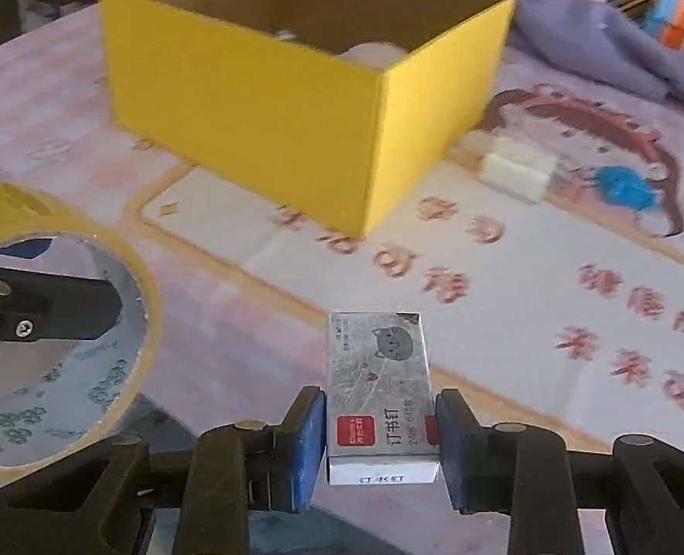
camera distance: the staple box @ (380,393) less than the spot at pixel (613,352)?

Yes.

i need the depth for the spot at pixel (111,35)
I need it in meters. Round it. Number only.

0.37

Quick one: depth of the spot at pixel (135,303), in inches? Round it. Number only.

7

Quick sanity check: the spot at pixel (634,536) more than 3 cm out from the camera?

Yes.

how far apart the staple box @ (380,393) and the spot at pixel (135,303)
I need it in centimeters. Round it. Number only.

9

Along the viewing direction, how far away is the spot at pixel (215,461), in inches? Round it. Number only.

3

